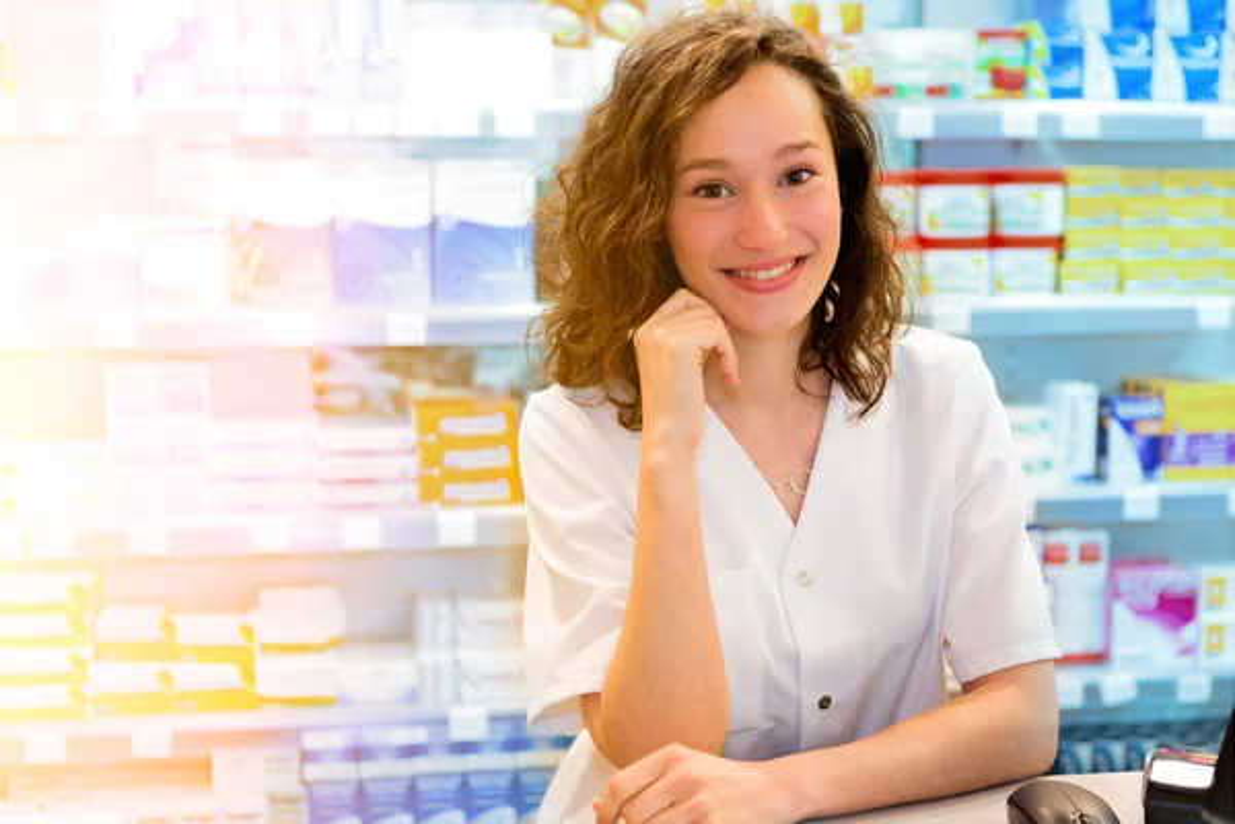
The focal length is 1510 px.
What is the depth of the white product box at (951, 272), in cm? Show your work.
Edges: (921, 272), (991, 272)
True span ≈ 14.1 cm
Apparent span = 991 - 921 = 70 px
Distance from the camera = focal length · true span / apparent span = 1510 · 14.1 / 70 = 304.2 cm
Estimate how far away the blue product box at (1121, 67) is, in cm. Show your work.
Edges: (1121, 31), (1121, 100)
True span ≈ 14.0 cm
Apparent span = 100 - 31 = 69 px
Distance from the camera = focal length · true span / apparent span = 1510 · 14.0 / 69 = 306.4 cm
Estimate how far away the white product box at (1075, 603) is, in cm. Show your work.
Edges: (1074, 528), (1073, 663)
True span ≈ 28.8 cm
Apparent span = √((1074 - 1073)² + (663 - 528)²) = 135 px
Distance from the camera = focal length · true span / apparent span = 1510 · 28.8 / 135 = 322.1 cm
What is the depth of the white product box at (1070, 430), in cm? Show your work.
Edges: (1070, 380), (1070, 480)
True span ≈ 20.9 cm
Apparent span = 480 - 380 = 100 px
Distance from the camera = focal length · true span / apparent span = 1510 · 20.9 / 100 = 315.6 cm
